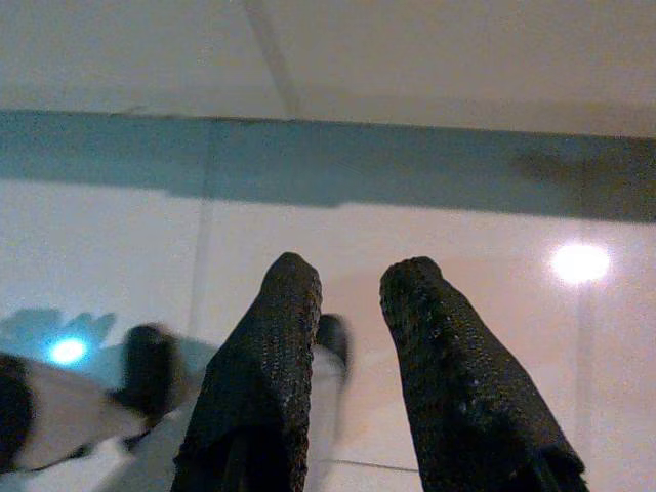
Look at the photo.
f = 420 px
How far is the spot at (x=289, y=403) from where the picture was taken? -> 6.0 cm.
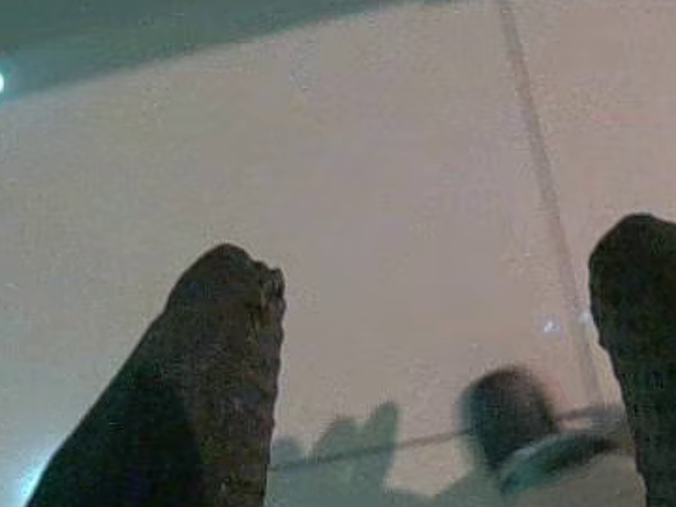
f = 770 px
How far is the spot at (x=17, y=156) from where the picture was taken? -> 69.1 cm.
